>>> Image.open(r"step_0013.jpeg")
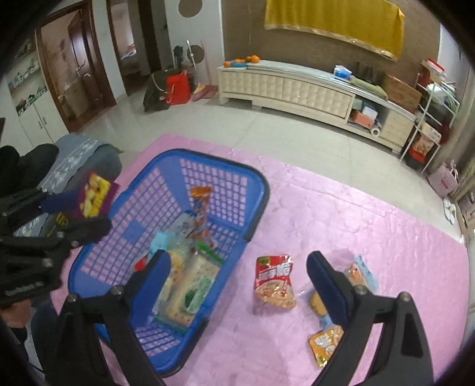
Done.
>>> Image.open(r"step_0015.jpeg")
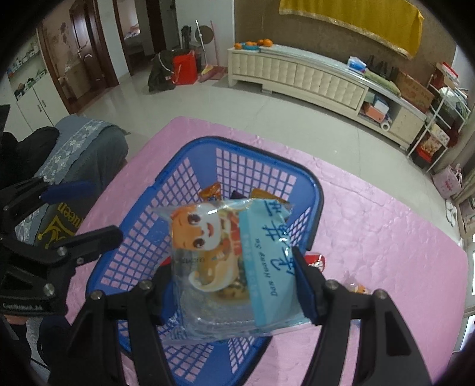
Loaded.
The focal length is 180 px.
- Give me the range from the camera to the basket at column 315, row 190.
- The basket at column 315, row 190 sits about 17.1 cm away.
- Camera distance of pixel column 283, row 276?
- It's about 9.4 cm away.
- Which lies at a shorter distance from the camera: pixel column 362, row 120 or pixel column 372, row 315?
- That's pixel column 372, row 315.
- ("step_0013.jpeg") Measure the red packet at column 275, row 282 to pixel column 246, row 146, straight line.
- approx 98.3 cm
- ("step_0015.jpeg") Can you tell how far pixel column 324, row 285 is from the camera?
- The depth is 7.6 cm.
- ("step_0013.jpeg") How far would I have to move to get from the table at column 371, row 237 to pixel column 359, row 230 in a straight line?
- 3.2 cm
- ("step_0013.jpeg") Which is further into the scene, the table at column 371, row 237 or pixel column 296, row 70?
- Pixel column 296, row 70, it's more distant.
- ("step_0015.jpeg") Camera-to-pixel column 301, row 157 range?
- I'd estimate 36.5 cm.
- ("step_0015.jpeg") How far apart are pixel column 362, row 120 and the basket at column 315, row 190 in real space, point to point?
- Looks like 137.9 cm.
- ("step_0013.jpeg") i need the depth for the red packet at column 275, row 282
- Around 24.0 cm.
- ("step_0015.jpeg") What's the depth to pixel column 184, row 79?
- Around 135.7 cm.
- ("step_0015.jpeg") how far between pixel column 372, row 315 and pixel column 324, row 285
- Somewhere around 3.1 cm.
